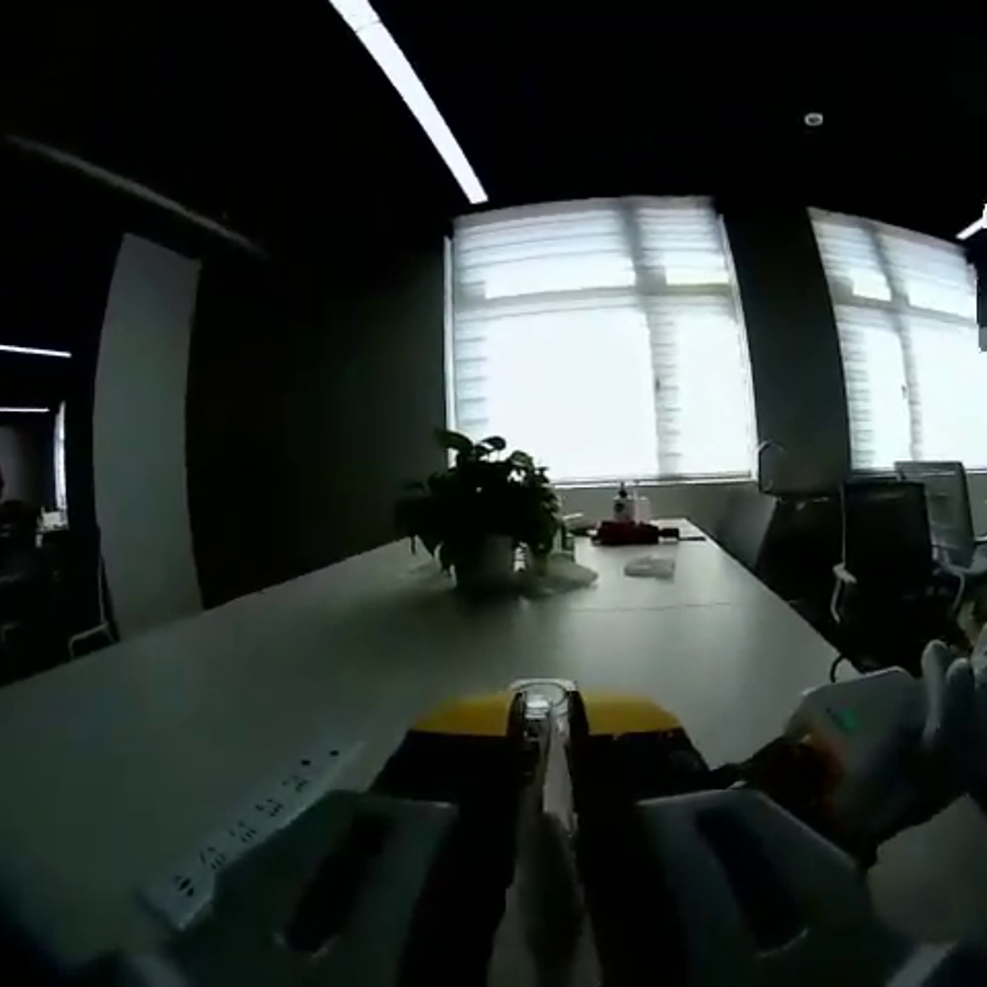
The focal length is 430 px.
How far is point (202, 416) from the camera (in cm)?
221.1
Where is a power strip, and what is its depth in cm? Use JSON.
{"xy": [305, 780], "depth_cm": 29.6}
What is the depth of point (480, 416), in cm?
249.5
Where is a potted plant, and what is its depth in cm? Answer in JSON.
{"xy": [488, 504], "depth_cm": 90.6}
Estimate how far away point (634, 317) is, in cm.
228.3
